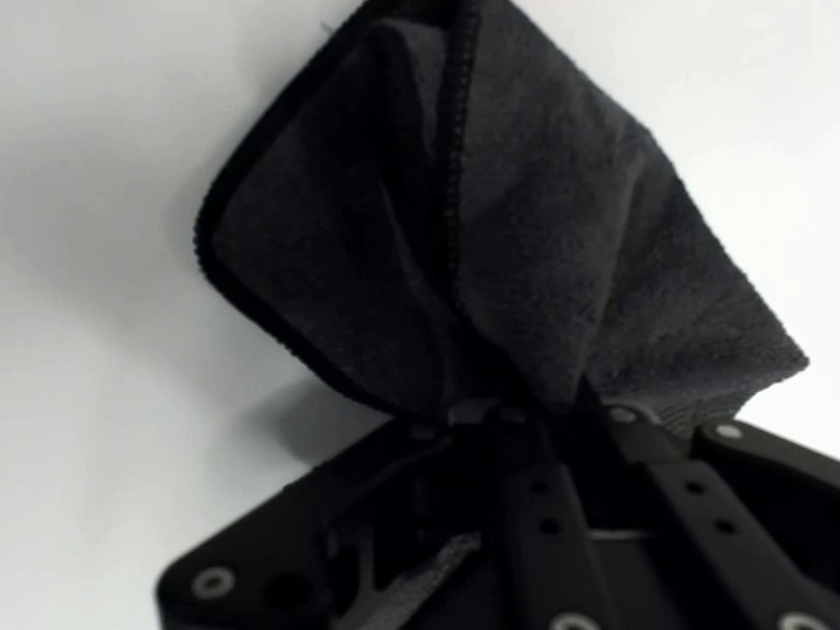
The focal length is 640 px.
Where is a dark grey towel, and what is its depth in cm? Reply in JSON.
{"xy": [453, 234], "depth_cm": 13.9}
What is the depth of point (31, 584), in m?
0.197
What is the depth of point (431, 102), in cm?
14.3
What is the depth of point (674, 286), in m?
0.159
